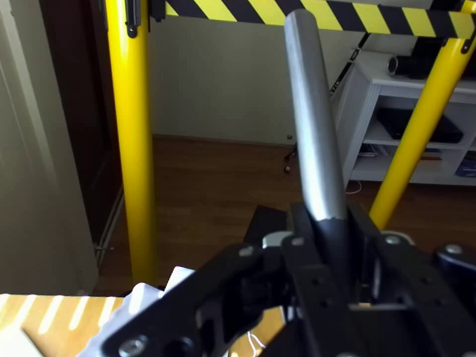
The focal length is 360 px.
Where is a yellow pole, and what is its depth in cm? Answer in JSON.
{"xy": [450, 62], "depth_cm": 76.5}
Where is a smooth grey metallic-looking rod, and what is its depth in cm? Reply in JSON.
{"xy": [321, 170], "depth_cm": 15.1}
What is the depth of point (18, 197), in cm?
75.4
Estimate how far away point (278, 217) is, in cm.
167.8
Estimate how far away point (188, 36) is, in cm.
172.1
